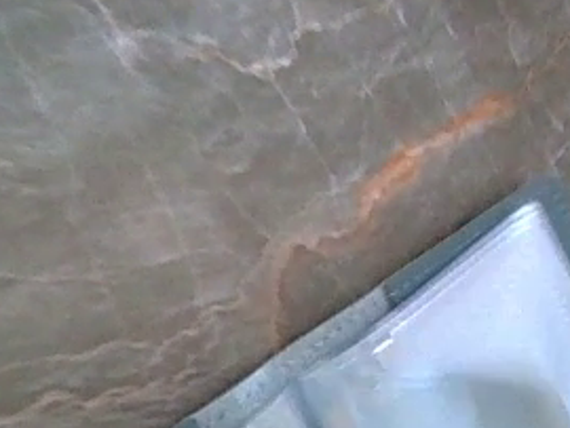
Looking through the camera, the point at (201, 125) is about 14 centimeters away.
Of the point at (305, 112) and the point at (461, 51), the more distant from the viewpoint is the point at (461, 51).
The distance from the point at (201, 125) to the point at (199, 302) is 3 centimeters.
When the point at (199, 302) and the point at (370, 277) are compared by camera distance, the farther is the point at (370, 277).
For the point at (83, 388) versus the point at (484, 70), closer to the camera is the point at (83, 388).
Between the point at (83, 388) and the point at (305, 112), the distance is 6 centimeters.
